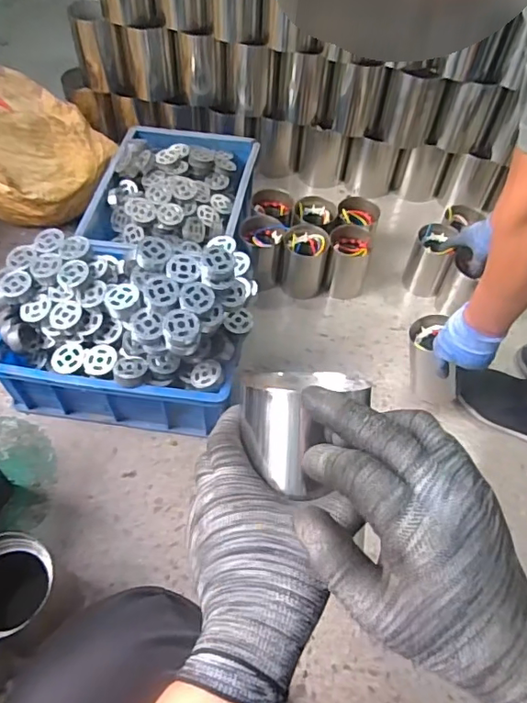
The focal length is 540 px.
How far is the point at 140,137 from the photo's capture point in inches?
49.67

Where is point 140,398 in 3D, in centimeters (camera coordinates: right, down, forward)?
(-20.0, 7.7, 88.1)

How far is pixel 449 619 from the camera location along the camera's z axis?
9.95 inches

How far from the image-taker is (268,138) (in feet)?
4.508

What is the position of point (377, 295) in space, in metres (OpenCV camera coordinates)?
(0.252, -0.122, 1.188)

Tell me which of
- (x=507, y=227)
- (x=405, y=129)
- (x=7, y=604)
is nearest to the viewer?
(x=507, y=227)

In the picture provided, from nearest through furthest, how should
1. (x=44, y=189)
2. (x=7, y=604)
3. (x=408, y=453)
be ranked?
(x=408, y=453) < (x=7, y=604) < (x=44, y=189)

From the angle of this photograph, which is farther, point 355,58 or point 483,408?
point 355,58

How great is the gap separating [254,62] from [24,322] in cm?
78.5

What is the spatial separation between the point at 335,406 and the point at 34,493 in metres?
0.764

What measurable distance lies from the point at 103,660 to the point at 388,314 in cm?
94.8

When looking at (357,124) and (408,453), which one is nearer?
(408,453)

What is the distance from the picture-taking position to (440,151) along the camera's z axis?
1277 mm

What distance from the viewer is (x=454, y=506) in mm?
260

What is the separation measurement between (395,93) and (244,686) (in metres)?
1.217

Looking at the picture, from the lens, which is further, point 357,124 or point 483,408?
point 357,124

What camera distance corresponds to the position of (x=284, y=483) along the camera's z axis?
1.205 feet

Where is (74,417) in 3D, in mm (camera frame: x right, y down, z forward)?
(-342, 119, 978)

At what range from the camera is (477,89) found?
1.150 meters

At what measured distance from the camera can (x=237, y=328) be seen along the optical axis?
90.6cm

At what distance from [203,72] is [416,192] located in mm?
603

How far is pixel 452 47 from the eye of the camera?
1083 mm

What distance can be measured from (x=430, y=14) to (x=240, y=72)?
42.5 centimetres
